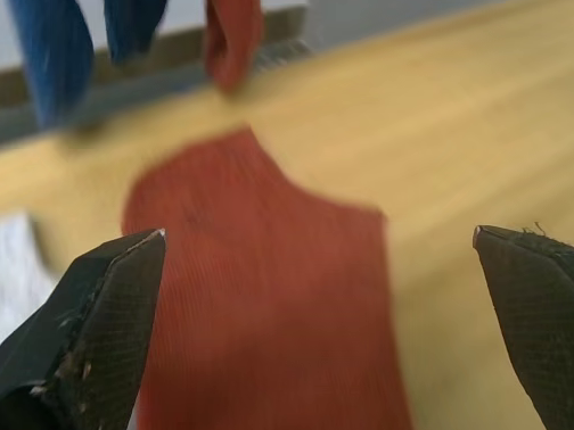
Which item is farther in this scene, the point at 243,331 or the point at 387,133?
the point at 387,133

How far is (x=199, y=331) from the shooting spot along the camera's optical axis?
0.462 ft

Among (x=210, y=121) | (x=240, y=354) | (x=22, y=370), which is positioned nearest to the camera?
(x=22, y=370)

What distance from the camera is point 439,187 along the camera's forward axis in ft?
0.607

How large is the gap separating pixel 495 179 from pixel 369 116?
0.201 feet

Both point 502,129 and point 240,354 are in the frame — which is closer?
point 240,354

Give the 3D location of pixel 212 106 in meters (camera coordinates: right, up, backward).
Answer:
(-0.034, 0.049, -0.202)

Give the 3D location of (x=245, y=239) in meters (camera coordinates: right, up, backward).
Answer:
(-0.015, -0.009, -0.161)

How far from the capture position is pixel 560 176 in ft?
0.640

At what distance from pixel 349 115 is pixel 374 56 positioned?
1.81 inches

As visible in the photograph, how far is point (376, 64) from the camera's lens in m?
0.224

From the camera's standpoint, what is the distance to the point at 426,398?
0.138 meters

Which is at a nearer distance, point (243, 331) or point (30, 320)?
point (30, 320)

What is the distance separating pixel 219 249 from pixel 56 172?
0.077 m

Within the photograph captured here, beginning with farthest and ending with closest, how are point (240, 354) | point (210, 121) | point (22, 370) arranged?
point (210, 121) → point (240, 354) → point (22, 370)

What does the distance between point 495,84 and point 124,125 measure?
18.0 centimetres

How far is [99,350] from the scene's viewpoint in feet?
0.218

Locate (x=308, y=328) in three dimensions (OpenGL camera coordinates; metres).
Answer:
(0.007, -0.037, -0.146)

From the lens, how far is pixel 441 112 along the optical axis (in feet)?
0.686

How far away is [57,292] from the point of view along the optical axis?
0.229 ft

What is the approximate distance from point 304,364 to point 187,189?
0.077 metres

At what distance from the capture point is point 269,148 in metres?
0.191

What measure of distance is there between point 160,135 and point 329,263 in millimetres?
92
